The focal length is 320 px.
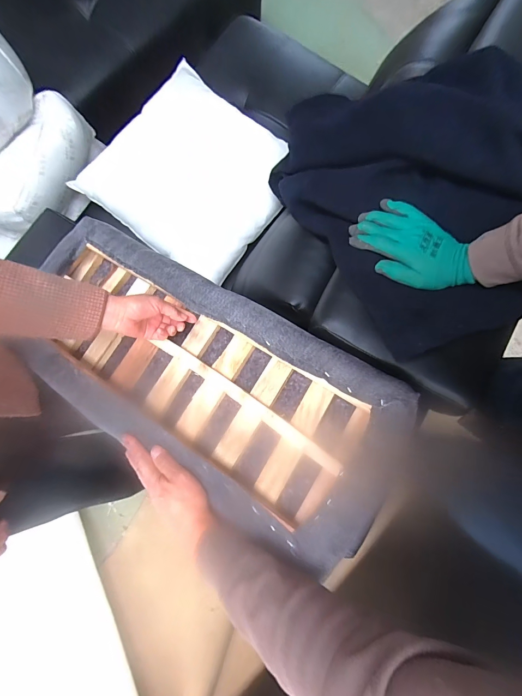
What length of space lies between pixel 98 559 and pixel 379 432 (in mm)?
1224

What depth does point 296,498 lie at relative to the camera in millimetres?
497

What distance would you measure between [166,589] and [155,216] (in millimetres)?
1311

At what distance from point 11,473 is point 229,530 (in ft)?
1.657

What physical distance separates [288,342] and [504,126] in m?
0.441

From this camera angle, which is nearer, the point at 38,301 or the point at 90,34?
the point at 38,301

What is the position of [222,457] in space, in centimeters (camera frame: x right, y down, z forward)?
(-6.3, 18.1, 52.7)

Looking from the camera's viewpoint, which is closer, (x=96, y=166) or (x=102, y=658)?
(x=96, y=166)

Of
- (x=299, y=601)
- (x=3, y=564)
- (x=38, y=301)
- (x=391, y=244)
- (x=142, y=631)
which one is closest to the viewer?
(x=299, y=601)

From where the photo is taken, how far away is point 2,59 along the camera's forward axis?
75.9 cm

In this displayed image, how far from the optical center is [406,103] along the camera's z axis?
0.507 meters

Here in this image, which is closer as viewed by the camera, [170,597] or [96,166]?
[96,166]

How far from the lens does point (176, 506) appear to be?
42.9 centimetres

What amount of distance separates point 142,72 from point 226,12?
36.1 cm

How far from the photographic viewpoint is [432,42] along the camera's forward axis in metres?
0.734

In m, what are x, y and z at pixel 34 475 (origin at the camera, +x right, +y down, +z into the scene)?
(-0.489, 0.277, 0.691)

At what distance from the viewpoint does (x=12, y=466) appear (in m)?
0.639

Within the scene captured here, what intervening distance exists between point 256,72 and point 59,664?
2.482 m

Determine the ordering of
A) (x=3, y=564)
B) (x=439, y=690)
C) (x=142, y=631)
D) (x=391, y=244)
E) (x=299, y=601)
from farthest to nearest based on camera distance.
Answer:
(x=3, y=564)
(x=142, y=631)
(x=391, y=244)
(x=299, y=601)
(x=439, y=690)

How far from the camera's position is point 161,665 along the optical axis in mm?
1108

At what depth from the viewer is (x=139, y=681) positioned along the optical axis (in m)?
1.069

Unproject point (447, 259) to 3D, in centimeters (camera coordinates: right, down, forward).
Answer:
(28.6, -13.5, 49.0)

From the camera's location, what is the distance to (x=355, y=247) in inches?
21.10
